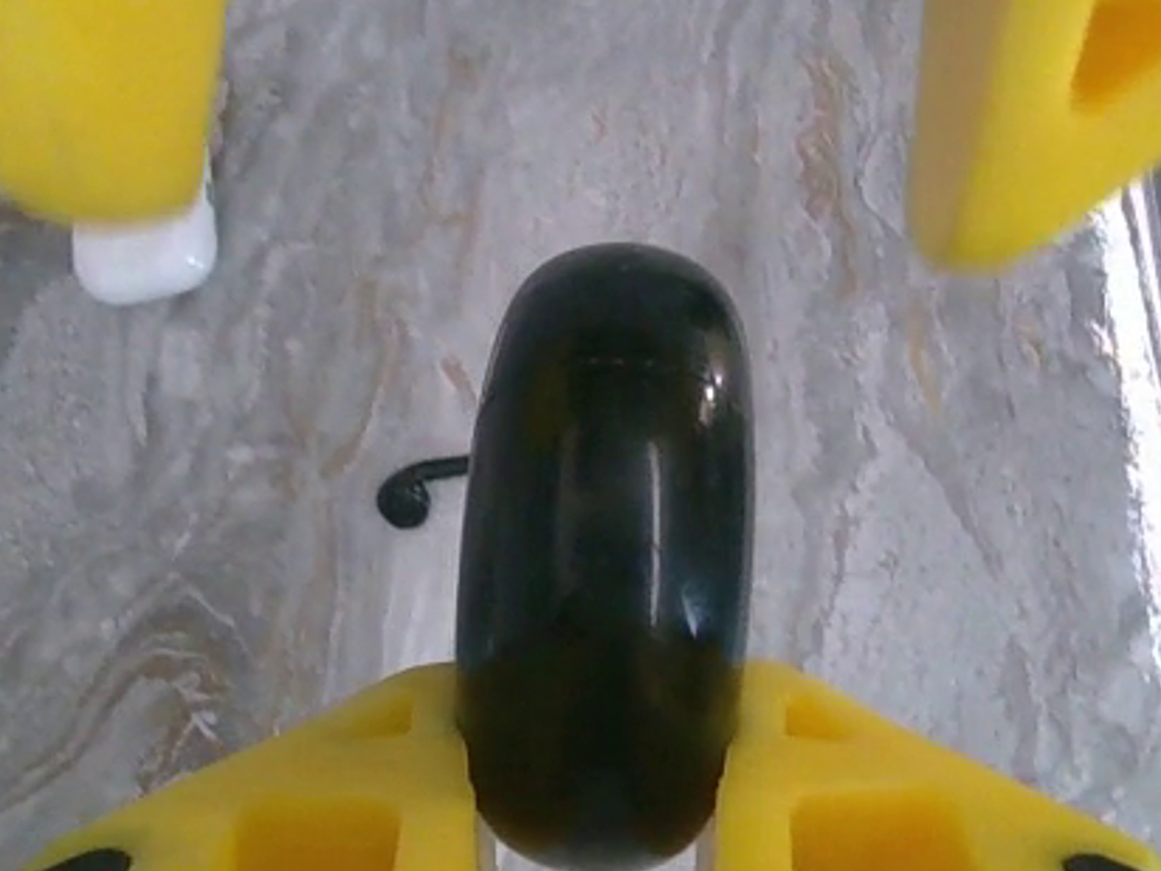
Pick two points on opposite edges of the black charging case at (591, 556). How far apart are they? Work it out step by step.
True size: about 2.0 cm
Edge pixels: (460, 548), (750, 567)
Size in pixels = sqrt((750 - 460)^2 + (567 - 548)^2) = 291 px
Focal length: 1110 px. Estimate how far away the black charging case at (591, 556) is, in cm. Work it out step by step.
Distance = focal length * true size / size in pixels = 1110 * 2.0 / 291 = 7.6 cm
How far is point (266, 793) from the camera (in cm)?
6.8
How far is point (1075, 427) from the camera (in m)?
0.30
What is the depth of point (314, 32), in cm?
36.3
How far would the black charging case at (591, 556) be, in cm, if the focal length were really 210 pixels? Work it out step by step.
Distance = focal length * true size / size in pixels = 210 * 2.0 / 291 = 1.4 cm
